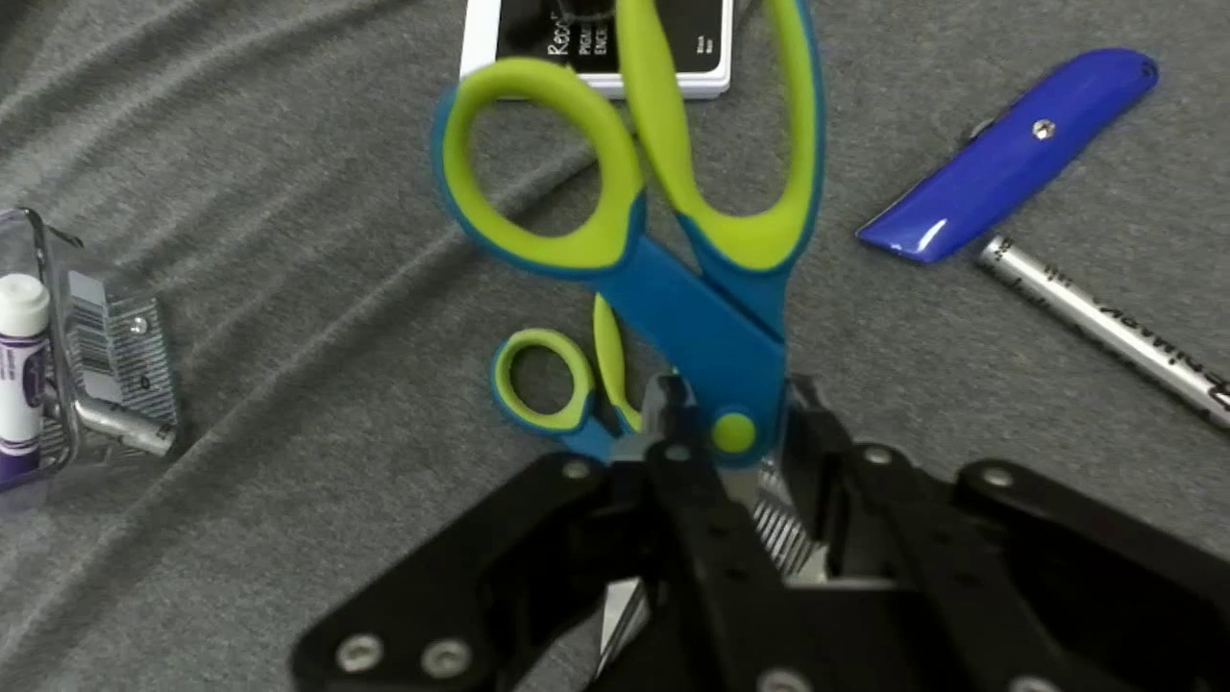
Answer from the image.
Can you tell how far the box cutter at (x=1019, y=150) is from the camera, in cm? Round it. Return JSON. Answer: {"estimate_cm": 29}
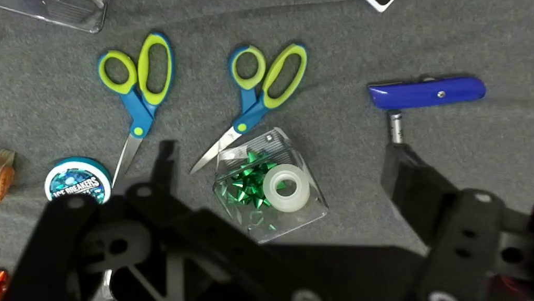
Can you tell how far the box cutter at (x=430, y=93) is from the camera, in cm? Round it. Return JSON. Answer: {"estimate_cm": 45}
